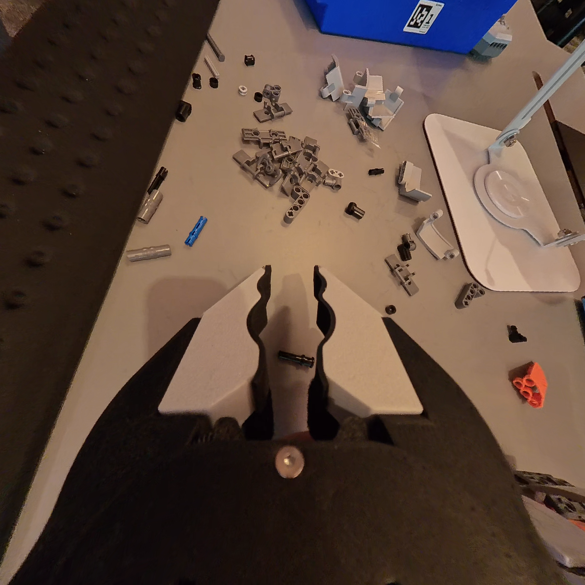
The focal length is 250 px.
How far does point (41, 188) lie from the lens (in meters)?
0.133

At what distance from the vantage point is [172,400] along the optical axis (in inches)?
2.54

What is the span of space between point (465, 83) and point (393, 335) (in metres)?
0.462

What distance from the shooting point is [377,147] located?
0.838ft

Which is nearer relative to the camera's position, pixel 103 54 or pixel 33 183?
pixel 33 183

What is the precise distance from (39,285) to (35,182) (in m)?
0.060

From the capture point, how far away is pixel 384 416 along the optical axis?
62 millimetres

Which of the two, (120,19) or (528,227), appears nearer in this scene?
(120,19)

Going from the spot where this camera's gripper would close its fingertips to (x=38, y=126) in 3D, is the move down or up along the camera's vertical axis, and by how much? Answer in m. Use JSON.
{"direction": "up", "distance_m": 0.081}

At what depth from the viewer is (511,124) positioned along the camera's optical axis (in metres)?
0.276

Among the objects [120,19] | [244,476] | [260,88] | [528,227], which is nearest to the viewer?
[244,476]

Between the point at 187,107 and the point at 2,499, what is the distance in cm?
25.2

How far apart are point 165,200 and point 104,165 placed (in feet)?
0.120

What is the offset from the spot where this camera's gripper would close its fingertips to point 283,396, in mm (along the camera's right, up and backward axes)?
(-6, -81, -4)

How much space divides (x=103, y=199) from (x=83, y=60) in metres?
0.107

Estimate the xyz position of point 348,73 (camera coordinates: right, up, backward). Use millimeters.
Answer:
(64, 251, -281)

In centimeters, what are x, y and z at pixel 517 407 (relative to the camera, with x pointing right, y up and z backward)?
(18.7, -9.6, -20.5)

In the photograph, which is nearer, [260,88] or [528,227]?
[260,88]

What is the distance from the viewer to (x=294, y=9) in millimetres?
287

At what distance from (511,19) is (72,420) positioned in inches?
37.01

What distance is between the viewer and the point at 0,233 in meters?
0.121

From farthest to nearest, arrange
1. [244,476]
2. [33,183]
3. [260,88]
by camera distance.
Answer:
1. [260,88]
2. [33,183]
3. [244,476]

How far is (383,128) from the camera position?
0.264m

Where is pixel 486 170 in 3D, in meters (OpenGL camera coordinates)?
(0.224, 0.141, -0.285)

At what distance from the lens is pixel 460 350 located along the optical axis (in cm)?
20.6

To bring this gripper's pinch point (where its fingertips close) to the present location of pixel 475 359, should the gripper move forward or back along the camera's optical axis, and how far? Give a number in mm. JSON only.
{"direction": "forward", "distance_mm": 55}

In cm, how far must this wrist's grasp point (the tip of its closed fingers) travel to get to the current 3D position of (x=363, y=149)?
17.7
